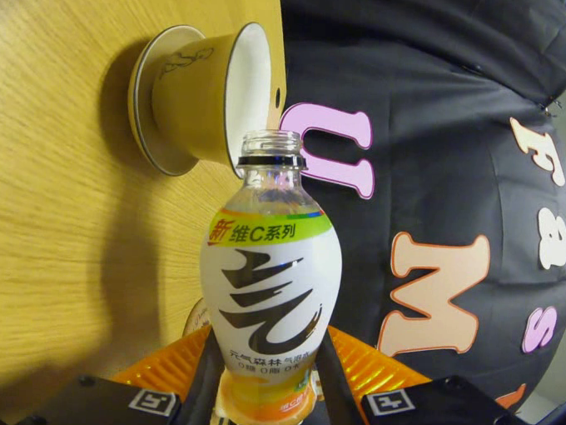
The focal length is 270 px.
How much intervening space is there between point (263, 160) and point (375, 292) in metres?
0.638

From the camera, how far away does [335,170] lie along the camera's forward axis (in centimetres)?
74.9

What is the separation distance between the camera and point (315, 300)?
0.321ft

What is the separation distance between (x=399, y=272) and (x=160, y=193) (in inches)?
25.22

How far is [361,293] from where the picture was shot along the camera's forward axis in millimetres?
637

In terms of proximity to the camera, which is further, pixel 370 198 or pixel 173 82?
pixel 370 198

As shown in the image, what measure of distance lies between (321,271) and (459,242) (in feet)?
2.479

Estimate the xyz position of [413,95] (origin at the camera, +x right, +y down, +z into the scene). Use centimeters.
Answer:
(46.6, -46.7, 78.4)

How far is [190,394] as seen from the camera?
72 mm

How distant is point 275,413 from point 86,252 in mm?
141

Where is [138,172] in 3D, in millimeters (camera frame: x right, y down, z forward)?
(-86, -27, 142)

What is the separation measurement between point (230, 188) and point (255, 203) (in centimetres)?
29.2

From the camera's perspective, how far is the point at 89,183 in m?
0.099

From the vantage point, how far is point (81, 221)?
0.097 m

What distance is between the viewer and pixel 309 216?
0.335ft

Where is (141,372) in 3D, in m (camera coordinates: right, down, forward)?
(-0.058, 0.076, 0.081)

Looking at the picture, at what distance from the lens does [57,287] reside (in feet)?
0.258

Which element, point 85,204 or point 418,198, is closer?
point 85,204

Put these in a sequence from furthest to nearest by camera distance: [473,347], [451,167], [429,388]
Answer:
[451,167]
[473,347]
[429,388]

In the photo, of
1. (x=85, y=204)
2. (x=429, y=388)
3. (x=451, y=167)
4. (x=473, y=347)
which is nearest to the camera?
(x=429, y=388)

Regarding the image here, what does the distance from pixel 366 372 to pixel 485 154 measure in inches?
38.41

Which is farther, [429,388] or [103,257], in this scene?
[103,257]

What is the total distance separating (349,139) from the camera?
76.9 centimetres
